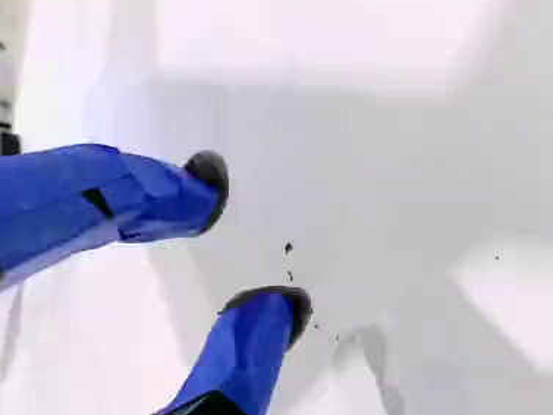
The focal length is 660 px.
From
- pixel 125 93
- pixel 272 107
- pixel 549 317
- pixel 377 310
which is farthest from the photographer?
pixel 125 93

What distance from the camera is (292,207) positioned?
19.3 centimetres

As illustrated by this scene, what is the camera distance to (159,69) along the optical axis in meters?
0.310

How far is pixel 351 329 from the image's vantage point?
16.1cm

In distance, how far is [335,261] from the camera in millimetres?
171

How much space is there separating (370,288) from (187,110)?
143 mm

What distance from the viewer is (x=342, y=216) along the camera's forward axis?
0.565ft

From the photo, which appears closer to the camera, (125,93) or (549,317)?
(549,317)

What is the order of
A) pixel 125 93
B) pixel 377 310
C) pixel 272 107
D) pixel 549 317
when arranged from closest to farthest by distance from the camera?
1. pixel 549 317
2. pixel 377 310
3. pixel 272 107
4. pixel 125 93

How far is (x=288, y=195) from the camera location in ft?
0.646

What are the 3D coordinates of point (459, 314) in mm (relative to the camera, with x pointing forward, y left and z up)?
(132, -37, -22)

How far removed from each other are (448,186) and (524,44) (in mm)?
33

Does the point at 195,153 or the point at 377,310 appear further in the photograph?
the point at 195,153

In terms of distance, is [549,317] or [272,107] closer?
[549,317]

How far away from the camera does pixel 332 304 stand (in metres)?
0.170

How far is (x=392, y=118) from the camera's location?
16.1cm

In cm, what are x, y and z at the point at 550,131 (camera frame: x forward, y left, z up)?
(12.1, -5.1, 1.4)

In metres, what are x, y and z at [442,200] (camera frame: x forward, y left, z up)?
(0.142, -0.036, 0.002)

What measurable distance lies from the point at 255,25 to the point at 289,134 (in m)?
0.053

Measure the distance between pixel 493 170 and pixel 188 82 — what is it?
17.3 centimetres

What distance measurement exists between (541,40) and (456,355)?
0.064 meters

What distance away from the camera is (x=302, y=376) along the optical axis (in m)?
0.175

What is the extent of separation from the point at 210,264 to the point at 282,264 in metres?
0.045
